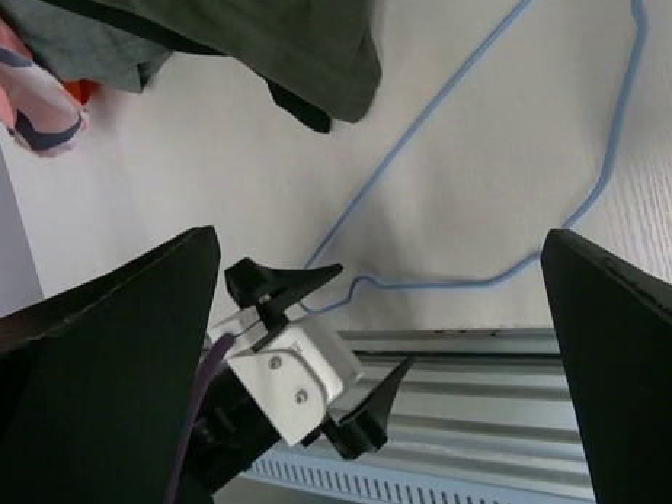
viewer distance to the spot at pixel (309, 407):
290mm
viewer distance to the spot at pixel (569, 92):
324mm
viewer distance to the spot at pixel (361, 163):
427mm
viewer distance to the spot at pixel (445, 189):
388mm
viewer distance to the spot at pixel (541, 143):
341mm
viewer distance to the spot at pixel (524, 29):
332mm
